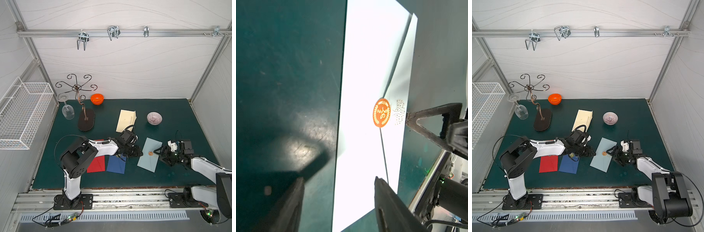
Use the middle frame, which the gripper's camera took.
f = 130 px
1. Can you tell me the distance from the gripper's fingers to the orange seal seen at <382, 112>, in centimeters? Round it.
approximately 9 centimeters
